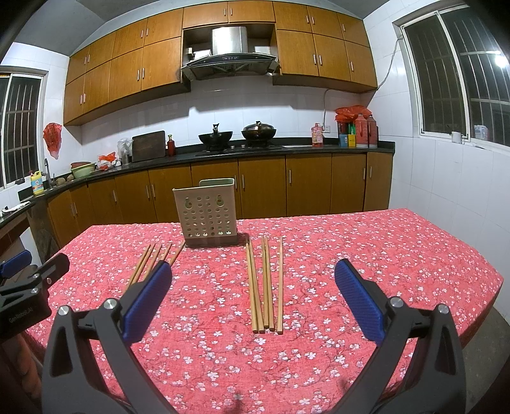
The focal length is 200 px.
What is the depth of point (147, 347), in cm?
18.2
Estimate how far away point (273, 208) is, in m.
1.657
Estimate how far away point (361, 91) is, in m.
1.775
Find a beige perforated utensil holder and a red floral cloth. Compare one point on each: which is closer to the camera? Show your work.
Beige perforated utensil holder: at (206, 207), depth ≈ 41.4 cm
Red floral cloth: at (200, 353), depth ≈ 18.9 cm
Compare the depths: 18.9 < 41.4
Closer: red floral cloth
